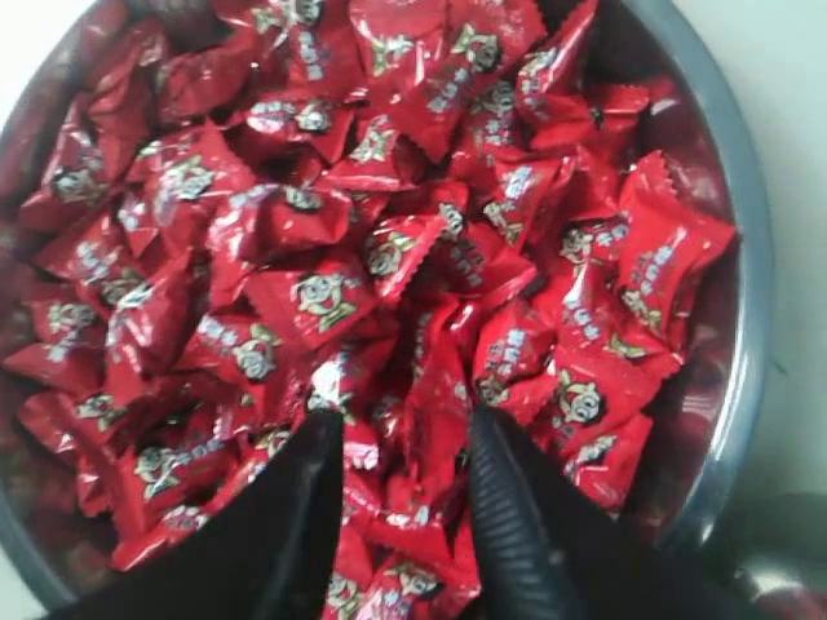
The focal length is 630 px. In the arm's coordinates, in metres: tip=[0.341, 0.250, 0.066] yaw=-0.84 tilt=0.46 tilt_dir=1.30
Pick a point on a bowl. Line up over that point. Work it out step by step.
Bowl: at (704, 410)
Spot straight below the gripper: (460, 401)
Offset right in the image ~ 0.062 m
Offset up in the image ~ 0.003 m
Image right, in the arm's axes = (cos(yaw), sin(yaw)) = (cos(-0.84), sin(-0.84)) = (0.667, -0.745)
Image up, in the arm's axes = (-sin(yaw), cos(yaw)) = (0.745, 0.667)
Move = offset right * image right + offset up * image up = 0.062 * (0.667, -0.745) + 0.003 * (0.745, 0.667) = (0.044, -0.044) m
Target = tip + move = (0.341, 0.250) + (0.044, -0.044) = (0.385, 0.206) m
Length of the move = sqrt(0.044**2 + (-0.044)**2) = 0.062 m
Lined up before the move (within 0.02 m)? 0.062 >= 0.02, so no
